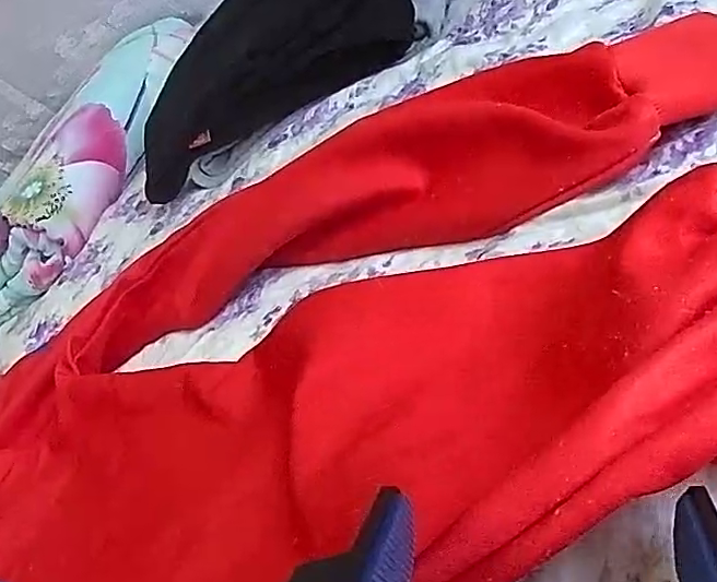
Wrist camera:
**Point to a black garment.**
column 290, row 37

